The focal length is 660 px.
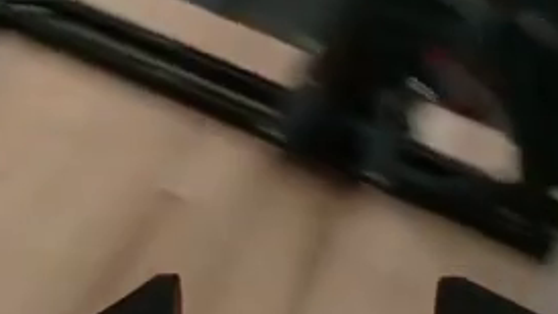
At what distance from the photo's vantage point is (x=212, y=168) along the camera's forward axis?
60.9 centimetres

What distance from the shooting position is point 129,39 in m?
0.703

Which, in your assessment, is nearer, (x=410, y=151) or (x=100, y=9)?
(x=410, y=151)

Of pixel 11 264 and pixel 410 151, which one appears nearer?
pixel 11 264

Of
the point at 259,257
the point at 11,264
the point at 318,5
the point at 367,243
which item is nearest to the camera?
the point at 11,264

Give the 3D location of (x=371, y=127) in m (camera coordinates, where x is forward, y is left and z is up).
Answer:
(0.639, -0.088, 0.028)

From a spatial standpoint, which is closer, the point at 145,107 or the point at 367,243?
the point at 367,243

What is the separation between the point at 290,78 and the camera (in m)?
0.742

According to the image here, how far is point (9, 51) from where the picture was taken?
2.149ft

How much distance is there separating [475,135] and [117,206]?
0.422 metres

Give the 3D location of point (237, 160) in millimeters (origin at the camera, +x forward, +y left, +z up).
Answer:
(625, 40, -3)

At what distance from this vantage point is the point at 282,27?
2533 millimetres

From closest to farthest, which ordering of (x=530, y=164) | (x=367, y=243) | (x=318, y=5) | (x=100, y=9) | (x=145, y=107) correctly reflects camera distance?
(x=530, y=164) → (x=367, y=243) → (x=145, y=107) → (x=100, y=9) → (x=318, y=5)

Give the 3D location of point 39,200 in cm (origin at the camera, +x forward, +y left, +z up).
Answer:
(52.2, 19.2, -3.5)

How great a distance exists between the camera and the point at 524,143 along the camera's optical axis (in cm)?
31.6

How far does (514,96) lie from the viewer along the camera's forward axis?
30.7 cm

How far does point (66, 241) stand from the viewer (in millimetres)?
499

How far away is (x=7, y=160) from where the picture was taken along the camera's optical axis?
0.545m

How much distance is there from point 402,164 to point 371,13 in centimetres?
16.7

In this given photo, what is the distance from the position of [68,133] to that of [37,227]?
0.117m

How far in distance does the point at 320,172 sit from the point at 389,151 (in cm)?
7.1

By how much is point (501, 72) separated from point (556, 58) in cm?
2.6

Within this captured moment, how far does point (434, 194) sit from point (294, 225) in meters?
0.151
